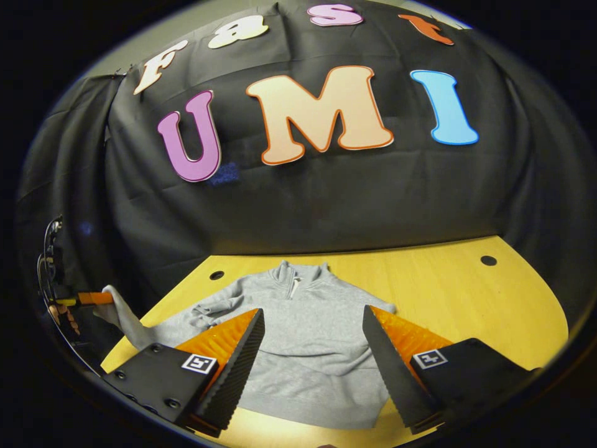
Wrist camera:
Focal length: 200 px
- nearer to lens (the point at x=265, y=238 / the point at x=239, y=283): The point at x=239, y=283
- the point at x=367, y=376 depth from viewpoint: 21.5 centimeters
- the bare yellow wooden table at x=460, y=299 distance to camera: 30.4 centimeters
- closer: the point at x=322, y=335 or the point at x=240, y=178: The point at x=322, y=335
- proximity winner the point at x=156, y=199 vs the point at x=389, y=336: The point at x=389, y=336
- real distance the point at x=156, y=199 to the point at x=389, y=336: 81.1 centimeters
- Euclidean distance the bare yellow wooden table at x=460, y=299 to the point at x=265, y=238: 60.9 centimeters
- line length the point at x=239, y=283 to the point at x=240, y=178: 35.3 centimeters
